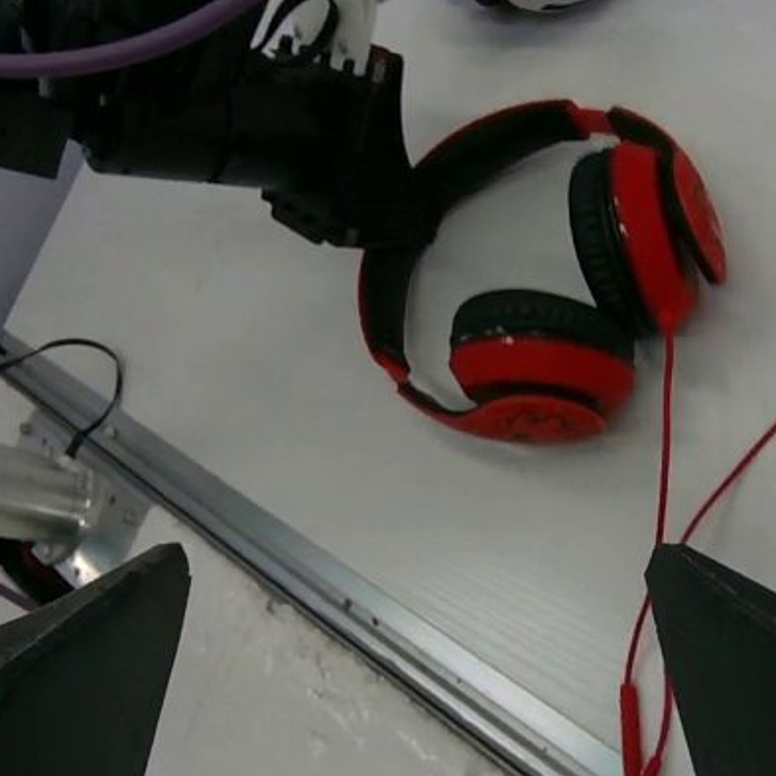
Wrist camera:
Do you know how far the fingertips are from the metal rail at <377, 599> in inches? Number only.
=> 11.5
